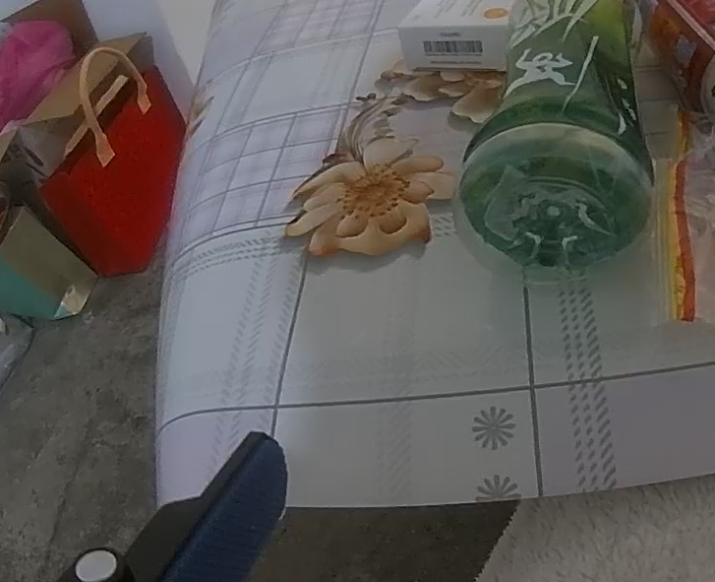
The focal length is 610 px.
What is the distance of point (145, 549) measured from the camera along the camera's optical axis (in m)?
0.080

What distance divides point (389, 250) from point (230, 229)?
0.328ft

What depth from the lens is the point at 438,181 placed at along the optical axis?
0.293 meters

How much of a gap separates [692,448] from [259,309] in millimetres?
191

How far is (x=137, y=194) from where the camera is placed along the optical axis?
3.717 feet

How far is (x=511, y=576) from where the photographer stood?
0.614 feet

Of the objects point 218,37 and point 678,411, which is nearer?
point 678,411

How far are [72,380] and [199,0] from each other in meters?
0.791

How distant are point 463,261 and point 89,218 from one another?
3.270 ft

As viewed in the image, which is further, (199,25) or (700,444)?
(199,25)

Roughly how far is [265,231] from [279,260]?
2.6cm

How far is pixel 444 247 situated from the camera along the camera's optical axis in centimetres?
26.3

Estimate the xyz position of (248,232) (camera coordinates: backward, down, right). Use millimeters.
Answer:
(-316, -30, -58)

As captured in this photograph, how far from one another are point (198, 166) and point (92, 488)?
0.727 meters

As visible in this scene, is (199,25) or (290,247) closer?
(290,247)

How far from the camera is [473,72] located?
0.350 m

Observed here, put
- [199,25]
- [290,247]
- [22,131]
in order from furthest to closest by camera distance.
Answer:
[199,25], [22,131], [290,247]

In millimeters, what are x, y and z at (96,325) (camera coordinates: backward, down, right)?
(-1130, 68, -527)

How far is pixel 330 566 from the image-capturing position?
2.214ft

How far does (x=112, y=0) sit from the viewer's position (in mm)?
1083

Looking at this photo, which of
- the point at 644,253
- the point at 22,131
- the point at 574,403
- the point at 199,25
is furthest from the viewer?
the point at 199,25

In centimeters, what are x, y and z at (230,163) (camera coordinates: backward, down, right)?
(-36.8, -7.7, -8.1)

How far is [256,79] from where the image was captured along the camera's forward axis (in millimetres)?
435
